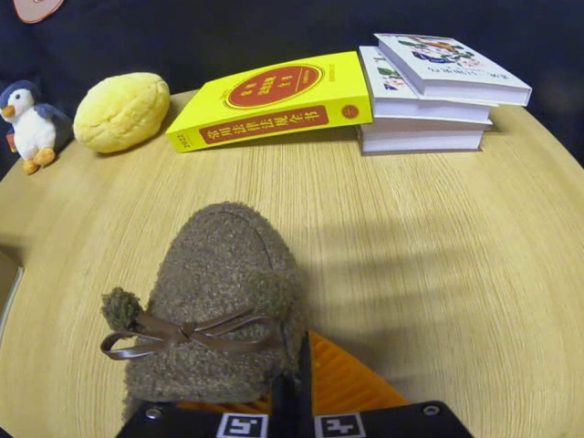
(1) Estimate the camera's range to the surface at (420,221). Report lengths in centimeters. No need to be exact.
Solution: About 25 cm from the camera.
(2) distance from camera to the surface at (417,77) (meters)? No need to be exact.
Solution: The camera is 0.26 m from the surface at (417,77).
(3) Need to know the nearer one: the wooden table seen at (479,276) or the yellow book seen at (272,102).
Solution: The wooden table, I think.
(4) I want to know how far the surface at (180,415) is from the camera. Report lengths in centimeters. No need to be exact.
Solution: About 7 cm from the camera.
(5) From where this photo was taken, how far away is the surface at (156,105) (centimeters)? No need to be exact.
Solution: About 40 cm from the camera.
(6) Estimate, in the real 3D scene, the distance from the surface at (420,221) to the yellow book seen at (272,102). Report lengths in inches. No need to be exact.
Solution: Looks like 9 in.
